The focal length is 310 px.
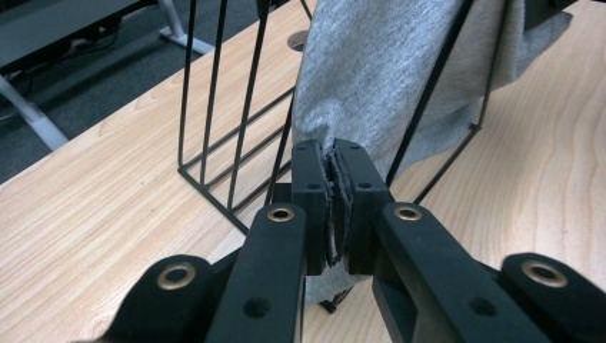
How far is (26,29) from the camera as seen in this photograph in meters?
1.146

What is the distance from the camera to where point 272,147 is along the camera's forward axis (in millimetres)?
261

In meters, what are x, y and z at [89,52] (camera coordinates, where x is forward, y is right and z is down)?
(1.627, -1.126, -0.630)

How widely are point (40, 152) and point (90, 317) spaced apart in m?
1.355

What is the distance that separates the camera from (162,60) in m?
1.535

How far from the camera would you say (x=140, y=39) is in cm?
167.8

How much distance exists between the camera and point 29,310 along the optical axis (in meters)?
0.189

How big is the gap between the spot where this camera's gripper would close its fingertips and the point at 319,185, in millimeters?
26

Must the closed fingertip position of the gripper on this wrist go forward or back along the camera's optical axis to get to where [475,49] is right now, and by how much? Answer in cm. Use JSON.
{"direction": "forward", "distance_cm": 5.2}

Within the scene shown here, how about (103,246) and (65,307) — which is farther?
(103,246)

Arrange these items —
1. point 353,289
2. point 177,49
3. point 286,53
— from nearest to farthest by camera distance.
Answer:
point 353,289, point 286,53, point 177,49

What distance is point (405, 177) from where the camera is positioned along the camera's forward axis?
0.761 feet

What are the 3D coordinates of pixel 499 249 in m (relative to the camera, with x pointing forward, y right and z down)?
(0.194, 0.125, 0.050)

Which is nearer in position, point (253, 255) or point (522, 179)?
point (253, 255)

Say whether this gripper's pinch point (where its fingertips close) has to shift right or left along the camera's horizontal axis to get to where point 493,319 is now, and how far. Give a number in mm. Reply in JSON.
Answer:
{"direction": "right", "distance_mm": 18}

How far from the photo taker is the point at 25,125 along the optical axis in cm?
129.7

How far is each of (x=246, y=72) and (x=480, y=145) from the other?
23.5 cm

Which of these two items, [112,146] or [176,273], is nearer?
[176,273]

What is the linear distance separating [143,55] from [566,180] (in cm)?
178.8

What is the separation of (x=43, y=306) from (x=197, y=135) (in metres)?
0.159

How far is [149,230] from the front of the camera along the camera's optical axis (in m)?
0.219

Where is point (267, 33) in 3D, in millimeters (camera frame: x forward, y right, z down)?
(379, -41, -169)

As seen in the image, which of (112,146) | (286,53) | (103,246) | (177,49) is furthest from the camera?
(177,49)

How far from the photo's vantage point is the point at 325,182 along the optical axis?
9.1cm

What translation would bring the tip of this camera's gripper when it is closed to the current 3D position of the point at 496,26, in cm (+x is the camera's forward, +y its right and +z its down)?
(5.0, 9.3, -8.3)

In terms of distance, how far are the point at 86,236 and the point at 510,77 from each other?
29.7 centimetres

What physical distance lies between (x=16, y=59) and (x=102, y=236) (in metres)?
1.411
